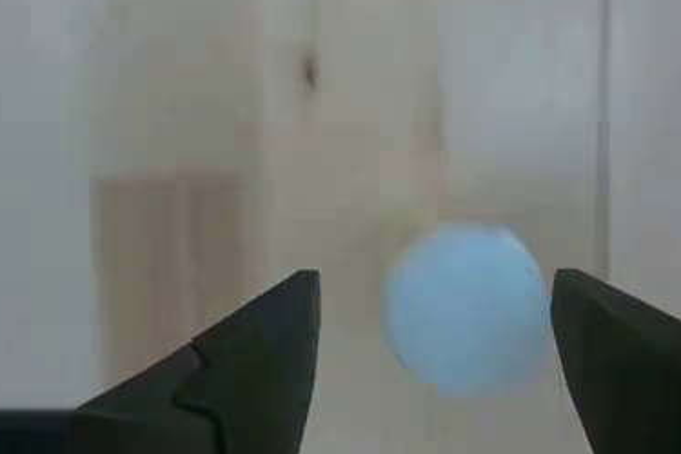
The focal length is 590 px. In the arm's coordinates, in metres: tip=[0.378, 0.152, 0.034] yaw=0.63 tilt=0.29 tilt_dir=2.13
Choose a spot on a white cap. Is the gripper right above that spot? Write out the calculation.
White cap: pixel (467, 309)
Where the gripper would land: (439, 292)
Error right in the image ≈ 0.002 m
Error up in the image ≈ 0.000 m
Image right, in the arm's axes = (cos(yaw), sin(yaw)) = (cos(0.63), sin(0.63)) = (0.808, 0.589)
Image up, in the arm's axes = (-sin(yaw), cos(yaw)) = (-0.589, 0.808)
Move = error right × image right + error up × image up = 0.002 × (0.808, 0.589) + 0.000 × (-0.589, 0.808) = (0.002, 0.001) m
New position = tip + move = (0.378, 0.152) + (0.002, 0.001) = (0.380, 0.153) m
Length of the move = √(0.002² + 0.001²) = 0.002 m
Lined up (within 0.02 m)? 0.002 < 0.02, so yes
